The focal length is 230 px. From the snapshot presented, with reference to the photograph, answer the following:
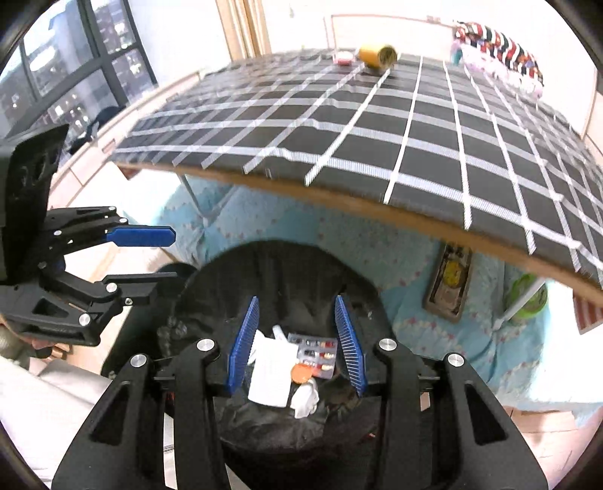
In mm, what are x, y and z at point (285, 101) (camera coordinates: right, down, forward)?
(-17, -167, 229)

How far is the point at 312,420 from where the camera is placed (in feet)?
0.712

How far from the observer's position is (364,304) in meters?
0.199

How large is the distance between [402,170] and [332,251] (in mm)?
285

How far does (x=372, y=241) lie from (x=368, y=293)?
0.218 meters

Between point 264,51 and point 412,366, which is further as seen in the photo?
point 264,51

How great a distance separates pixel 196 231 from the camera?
1.764 feet

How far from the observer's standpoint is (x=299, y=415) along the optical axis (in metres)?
0.249

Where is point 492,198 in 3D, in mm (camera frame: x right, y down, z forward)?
(123, -31, 109)

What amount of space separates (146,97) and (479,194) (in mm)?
1712

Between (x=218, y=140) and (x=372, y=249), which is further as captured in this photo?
(x=372, y=249)

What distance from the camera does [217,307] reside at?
287mm

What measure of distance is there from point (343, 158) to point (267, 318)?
0.880 feet

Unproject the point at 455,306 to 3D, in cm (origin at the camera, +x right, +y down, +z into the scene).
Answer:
(26.0, 9.9, 31.6)

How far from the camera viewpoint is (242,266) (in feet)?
0.897

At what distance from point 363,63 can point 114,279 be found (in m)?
0.452

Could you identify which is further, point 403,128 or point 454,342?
point 454,342

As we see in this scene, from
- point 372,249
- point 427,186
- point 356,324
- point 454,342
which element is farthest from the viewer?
point 372,249

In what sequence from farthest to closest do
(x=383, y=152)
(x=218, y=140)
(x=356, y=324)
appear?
1. (x=218, y=140)
2. (x=383, y=152)
3. (x=356, y=324)

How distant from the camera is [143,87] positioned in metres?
1.385

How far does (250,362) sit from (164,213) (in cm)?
51.6

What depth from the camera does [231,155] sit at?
175 millimetres

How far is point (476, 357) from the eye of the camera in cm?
26.9
